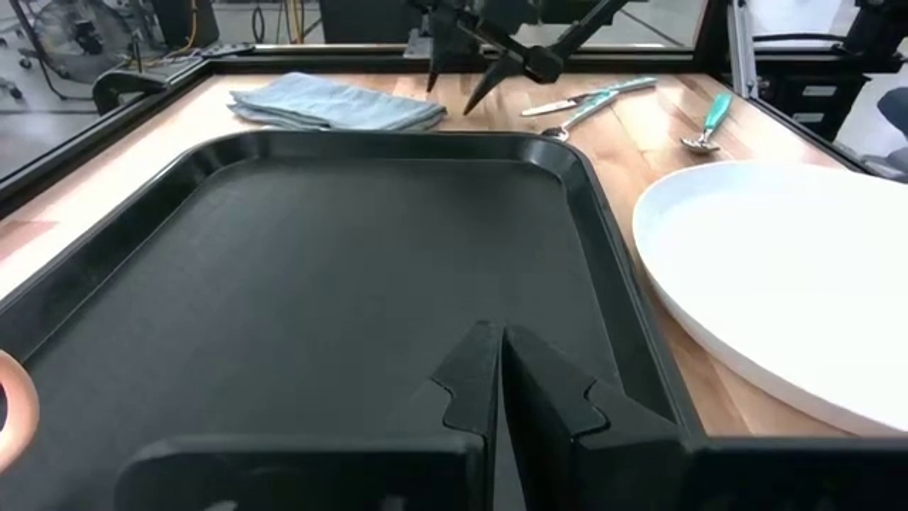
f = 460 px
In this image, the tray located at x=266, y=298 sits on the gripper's left.
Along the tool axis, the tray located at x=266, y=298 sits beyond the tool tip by 5.5 inches.
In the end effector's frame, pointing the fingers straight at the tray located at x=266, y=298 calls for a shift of 4.7 inches left and 2.2 inches down.
